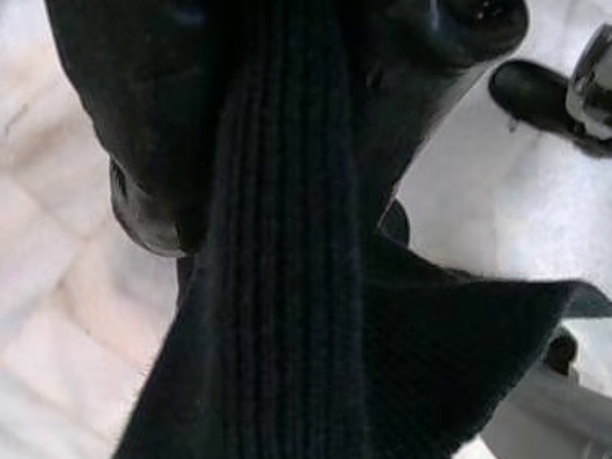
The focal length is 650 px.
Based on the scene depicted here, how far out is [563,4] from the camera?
84.4cm

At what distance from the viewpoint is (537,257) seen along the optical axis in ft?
2.937

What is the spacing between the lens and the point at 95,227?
37.07 inches

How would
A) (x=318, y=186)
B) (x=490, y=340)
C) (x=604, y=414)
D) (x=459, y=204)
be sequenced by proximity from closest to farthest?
(x=318, y=186)
(x=490, y=340)
(x=604, y=414)
(x=459, y=204)

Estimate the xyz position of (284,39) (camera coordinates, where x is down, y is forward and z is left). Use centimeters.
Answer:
(-1.6, 5.8, 0.2)

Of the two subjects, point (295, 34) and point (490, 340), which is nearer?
point (295, 34)

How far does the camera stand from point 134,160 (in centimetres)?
6.7

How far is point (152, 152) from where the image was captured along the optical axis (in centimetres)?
6.5

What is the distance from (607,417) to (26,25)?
0.863 m

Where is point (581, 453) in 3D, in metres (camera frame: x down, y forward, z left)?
(0.124, 0.378, -0.151)

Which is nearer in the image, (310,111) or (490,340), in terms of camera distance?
(310,111)

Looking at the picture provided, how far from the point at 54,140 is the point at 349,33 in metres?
0.943

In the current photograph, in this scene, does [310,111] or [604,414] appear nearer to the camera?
[310,111]

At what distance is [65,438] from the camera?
3.314 ft

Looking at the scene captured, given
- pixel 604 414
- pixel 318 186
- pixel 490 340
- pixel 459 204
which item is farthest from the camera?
pixel 459 204

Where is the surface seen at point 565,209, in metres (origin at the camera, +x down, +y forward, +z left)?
(-0.025, 0.881, -0.326)

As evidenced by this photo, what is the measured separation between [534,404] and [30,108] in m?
0.785

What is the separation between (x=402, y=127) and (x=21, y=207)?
0.971 meters

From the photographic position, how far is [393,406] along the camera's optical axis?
7.3 cm

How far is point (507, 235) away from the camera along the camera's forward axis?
89.1 cm

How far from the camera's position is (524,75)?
2.696ft

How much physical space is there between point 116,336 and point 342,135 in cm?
97.2
